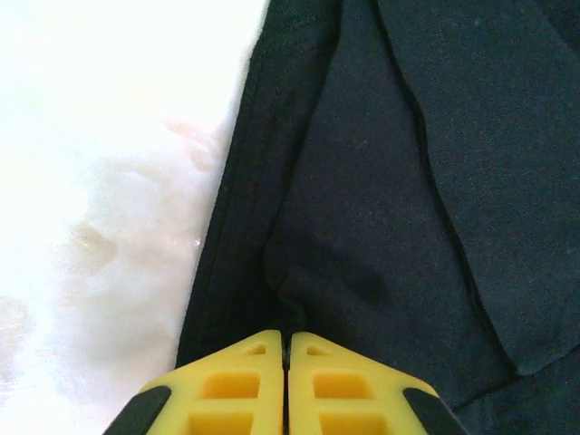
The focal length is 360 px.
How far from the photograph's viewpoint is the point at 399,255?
0.116 m

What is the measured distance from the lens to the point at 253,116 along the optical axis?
104mm

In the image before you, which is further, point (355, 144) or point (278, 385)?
point (355, 144)

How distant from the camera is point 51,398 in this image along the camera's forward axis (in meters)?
0.091

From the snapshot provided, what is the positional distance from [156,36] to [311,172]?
0.189 feet

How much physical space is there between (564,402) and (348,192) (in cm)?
11.7

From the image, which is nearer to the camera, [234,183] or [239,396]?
[239,396]

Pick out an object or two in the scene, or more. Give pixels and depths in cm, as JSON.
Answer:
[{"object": "black fabric", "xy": [380, 181], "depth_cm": 11.5}]

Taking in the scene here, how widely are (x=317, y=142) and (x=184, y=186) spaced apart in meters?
0.042

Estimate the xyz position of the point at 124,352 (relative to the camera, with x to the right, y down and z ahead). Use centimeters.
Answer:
(-4.4, 3.6, 9.7)

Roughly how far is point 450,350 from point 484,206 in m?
0.051

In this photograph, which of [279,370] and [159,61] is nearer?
[279,370]

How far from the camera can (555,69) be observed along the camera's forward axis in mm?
133

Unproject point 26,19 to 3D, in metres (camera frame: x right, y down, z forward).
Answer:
(-0.063, -0.050, 0.087)

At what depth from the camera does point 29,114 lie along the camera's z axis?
8.8cm

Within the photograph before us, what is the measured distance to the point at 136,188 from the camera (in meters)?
0.097

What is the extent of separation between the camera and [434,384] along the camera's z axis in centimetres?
12.0

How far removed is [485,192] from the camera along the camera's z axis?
0.124m
